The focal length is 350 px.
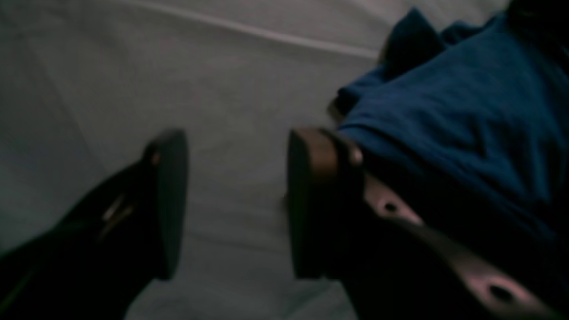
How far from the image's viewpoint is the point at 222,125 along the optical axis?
21.8 cm

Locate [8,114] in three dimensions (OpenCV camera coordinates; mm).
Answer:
(-155, -26, 182)

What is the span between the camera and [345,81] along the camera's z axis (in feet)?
0.86

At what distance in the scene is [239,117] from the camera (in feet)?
0.73

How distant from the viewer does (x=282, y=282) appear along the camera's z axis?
0.618ft

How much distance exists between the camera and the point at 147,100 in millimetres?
211

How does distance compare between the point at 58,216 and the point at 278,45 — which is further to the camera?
the point at 278,45

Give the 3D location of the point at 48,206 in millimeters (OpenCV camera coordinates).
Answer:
(-123, 24, 169)

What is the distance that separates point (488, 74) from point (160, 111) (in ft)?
0.72

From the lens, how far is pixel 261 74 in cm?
24.3

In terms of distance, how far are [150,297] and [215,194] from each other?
66 mm

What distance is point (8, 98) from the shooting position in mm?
185

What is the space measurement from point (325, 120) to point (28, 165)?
18.0cm

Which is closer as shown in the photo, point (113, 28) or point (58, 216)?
point (58, 216)

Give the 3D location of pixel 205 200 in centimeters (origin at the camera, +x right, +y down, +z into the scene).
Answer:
(-4.6, 2.3, 19.5)

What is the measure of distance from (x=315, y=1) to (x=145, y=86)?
15.4 centimetres

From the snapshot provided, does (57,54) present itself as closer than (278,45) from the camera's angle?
Yes

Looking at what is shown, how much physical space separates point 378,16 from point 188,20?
154 mm

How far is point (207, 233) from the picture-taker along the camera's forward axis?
0.19m

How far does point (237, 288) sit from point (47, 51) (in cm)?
18.3

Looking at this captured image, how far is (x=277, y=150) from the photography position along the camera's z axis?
0.728ft
